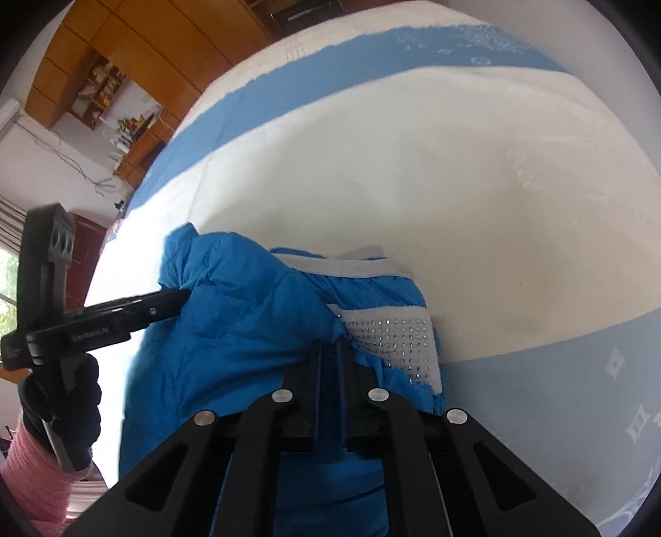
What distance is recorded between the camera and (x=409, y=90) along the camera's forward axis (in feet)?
0.77

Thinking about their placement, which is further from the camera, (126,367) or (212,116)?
(212,116)

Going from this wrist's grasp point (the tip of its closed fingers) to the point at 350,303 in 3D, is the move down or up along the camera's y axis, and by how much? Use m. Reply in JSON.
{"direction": "up", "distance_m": 0.024}

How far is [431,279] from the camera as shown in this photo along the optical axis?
156 mm

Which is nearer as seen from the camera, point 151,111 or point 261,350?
point 261,350

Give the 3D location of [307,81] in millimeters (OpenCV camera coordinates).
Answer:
(-42, -349, 348)

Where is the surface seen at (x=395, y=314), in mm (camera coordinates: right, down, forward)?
(31, 17, 122)

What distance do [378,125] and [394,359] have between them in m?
0.23

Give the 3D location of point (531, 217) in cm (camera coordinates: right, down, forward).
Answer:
(14.3, -4.5, 13.7)

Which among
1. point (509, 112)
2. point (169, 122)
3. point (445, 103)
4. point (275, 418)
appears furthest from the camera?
point (169, 122)

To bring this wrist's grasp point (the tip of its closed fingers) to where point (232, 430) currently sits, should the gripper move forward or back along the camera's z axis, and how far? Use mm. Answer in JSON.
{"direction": "back", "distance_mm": 63}

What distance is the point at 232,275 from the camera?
138mm

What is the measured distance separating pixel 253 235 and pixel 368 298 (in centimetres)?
15.5

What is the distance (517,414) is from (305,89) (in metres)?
0.48

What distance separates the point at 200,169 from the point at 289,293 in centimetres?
38.1

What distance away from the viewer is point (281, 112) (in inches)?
13.03

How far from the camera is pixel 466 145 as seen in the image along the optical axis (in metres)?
0.18

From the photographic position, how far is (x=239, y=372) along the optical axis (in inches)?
4.92

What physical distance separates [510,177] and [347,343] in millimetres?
176

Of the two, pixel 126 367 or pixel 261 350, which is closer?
pixel 261 350

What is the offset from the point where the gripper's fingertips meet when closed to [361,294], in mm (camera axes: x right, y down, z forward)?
(14, -29, 3)

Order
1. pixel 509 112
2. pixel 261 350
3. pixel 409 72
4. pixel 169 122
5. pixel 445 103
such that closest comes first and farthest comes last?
pixel 261 350
pixel 509 112
pixel 445 103
pixel 409 72
pixel 169 122

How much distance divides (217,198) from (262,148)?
3.54 inches

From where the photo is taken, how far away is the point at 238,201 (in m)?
0.28

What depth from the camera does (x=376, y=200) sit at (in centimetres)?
19.5

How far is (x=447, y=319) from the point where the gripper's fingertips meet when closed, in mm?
72

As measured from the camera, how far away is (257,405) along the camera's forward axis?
7.1 cm
